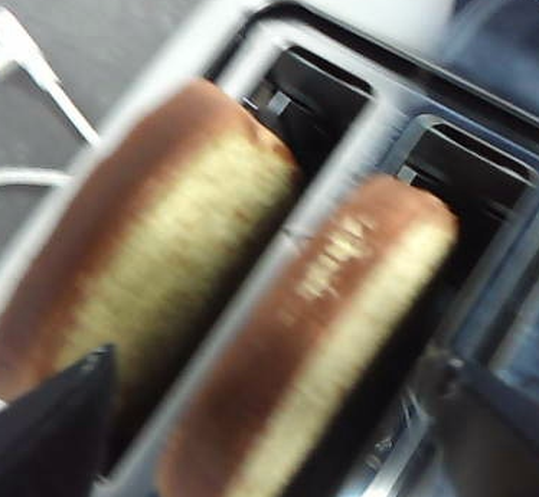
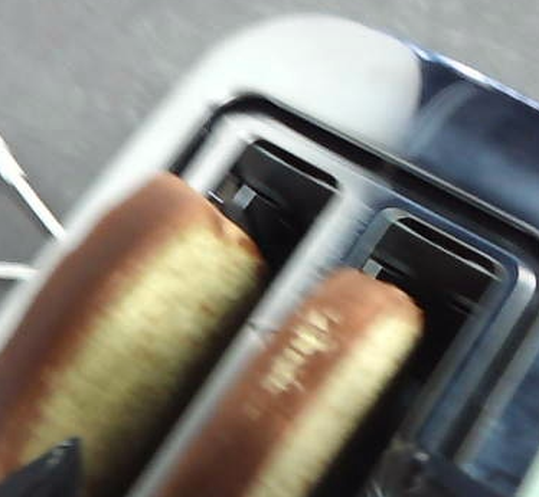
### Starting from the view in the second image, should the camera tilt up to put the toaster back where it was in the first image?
No

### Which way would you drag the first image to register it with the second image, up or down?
Down

